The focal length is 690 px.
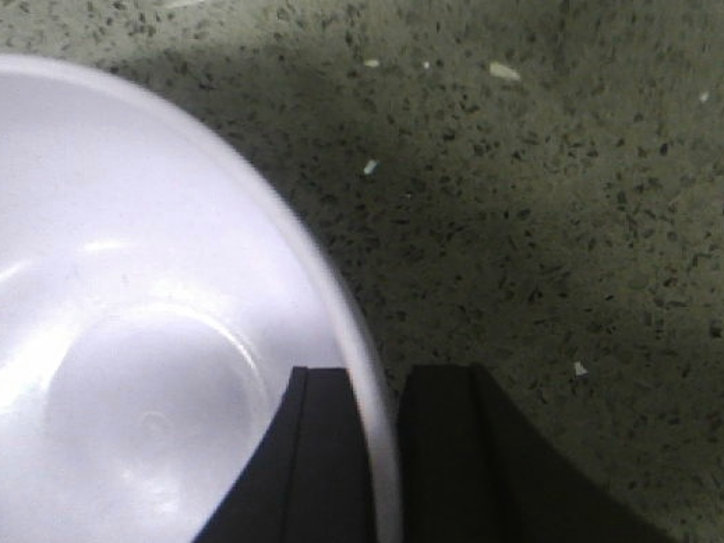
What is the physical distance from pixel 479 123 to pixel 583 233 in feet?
0.11

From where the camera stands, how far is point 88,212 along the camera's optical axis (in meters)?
0.14

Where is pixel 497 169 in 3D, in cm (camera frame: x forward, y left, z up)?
(15.6, -3.1, 2.3)

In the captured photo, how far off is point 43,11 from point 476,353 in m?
0.13

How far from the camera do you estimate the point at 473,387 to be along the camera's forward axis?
0.11m

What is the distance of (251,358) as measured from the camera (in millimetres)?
151

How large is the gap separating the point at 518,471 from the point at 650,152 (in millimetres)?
97

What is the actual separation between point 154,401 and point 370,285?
54 mm

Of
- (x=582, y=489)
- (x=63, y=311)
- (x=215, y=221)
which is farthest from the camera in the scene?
(x=63, y=311)

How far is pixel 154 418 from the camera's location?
15.8cm

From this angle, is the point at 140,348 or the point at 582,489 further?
the point at 140,348

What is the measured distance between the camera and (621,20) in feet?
0.50

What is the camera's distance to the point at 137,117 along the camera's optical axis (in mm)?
115

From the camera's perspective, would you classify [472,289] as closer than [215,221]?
No

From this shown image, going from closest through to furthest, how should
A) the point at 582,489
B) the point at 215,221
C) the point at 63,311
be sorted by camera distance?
the point at 582,489 < the point at 215,221 < the point at 63,311

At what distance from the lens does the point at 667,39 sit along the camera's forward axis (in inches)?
6.00

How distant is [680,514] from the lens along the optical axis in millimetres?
155

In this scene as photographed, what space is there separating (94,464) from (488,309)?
0.10m

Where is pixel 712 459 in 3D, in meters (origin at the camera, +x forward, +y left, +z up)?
(0.153, -0.078, -0.042)

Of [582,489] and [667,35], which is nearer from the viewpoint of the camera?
[582,489]

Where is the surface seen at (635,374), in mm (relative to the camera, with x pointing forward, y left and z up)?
(155, -62, -23)

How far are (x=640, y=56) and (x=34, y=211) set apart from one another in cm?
13.5

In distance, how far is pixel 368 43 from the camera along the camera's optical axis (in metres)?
0.16
